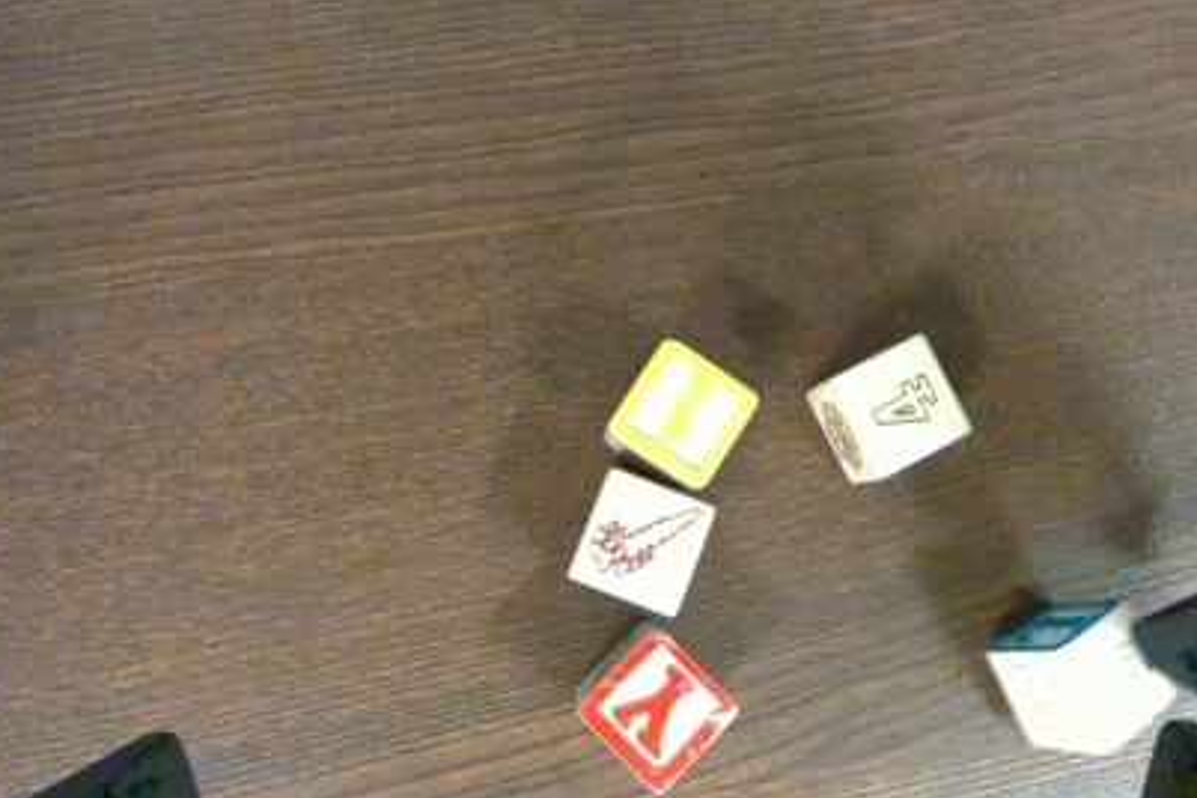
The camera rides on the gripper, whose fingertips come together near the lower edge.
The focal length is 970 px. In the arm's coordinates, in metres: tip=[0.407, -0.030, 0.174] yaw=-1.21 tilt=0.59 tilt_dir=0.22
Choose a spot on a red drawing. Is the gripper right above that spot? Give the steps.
Red drawing: at (641, 540)
Going straight down, the gripper lands at: (619, 643)
Offset right in the picture ~ 0.005 m
Offset up in the picture ~ 0.027 m
Picture right, in the arm's axes = (cos(yaw), sin(yaw)) = (cos(-1.21), sin(-1.21)) = (0.353, -0.936)
Picture up, in the arm's axes = (-sin(yaw), cos(yaw)) = (0.936, 0.353)
Move = offset right * picture right + offset up * picture up = 0.005 * (0.353, -0.936) + 0.027 * (0.936, 0.353) = (0.027, 0.005) m
Target = tip + move = (0.407, -0.030) + (0.027, 0.005) = (0.434, -0.025) m
Length of the move = sqrt(0.027**2 + 0.005**2) = 0.027 m
Lined up (within 0.02 m)? 0.027 >= 0.02, so no
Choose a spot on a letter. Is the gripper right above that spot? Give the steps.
Letter: at (885, 409)
Going straight down, the gripper lands at: (619, 643)
Offset right in the picture ~ 0.070 m
Offset up in the picture ~ 0.062 m
Picture right, in the arm's axes = (cos(yaw), sin(yaw)) = (cos(-1.21), sin(-1.21)) = (0.353, -0.936)
Picture up, in the arm's axes = (-sin(yaw), cos(yaw)) = (0.936, 0.353)
Move = offset right * picture right + offset up * picture up = 0.070 * (0.353, -0.936) + 0.062 * (0.936, 0.353) = (0.083, -0.044) m
Target = tip + move = (0.407, -0.030) + (0.083, -0.044) = (0.490, -0.074) m
Length of the move = sqrt(0.083**2 + (-0.044)**2) = 0.094 m
Lined up (within 0.02 m)? 0.094 >= 0.02, so no
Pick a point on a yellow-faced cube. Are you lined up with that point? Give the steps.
Yellow-faced cube: at (683, 409)
Going straight down, the gripper lands at: (619, 643)
Offset right in the picture ~ 0.015 m
Offset up in the picture ~ 0.060 m
Picture right, in the arm's axes = (cos(yaw), sin(yaw)) = (cos(-1.21), sin(-1.21)) = (0.353, -0.936)
Picture up, in the arm's axes = (-sin(yaw), cos(yaw)) = (0.936, 0.353)
Move = offset right * picture right + offset up * picture up = 0.015 * (0.353, -0.936) + 0.060 * (0.936, 0.353) = (0.061, 0.007) m
Target = tip + move = (0.407, -0.030) + (0.061, 0.007) = (0.468, -0.023) m
Length of the move = sqrt(0.061**2 + 0.007**2) = 0.061 m
Lined up (within 0.02 m)? 0.061 >= 0.02, so no
